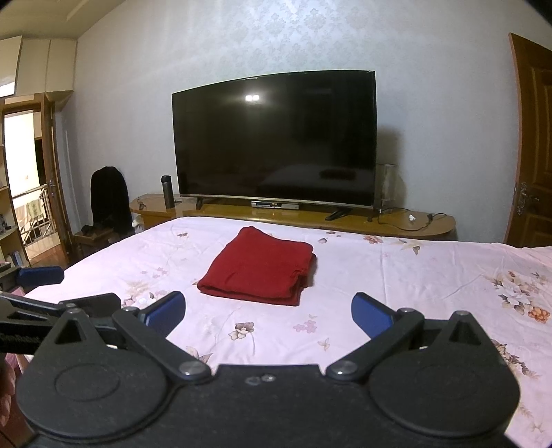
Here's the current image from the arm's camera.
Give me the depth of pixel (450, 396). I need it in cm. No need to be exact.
4 centimeters
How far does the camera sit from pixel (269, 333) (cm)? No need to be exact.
42 centimeters
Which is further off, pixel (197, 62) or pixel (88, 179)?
Pixel (88, 179)
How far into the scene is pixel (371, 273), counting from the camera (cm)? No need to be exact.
60 centimeters
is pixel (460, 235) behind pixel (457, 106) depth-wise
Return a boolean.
True
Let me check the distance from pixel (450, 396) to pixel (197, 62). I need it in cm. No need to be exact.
198 centimeters
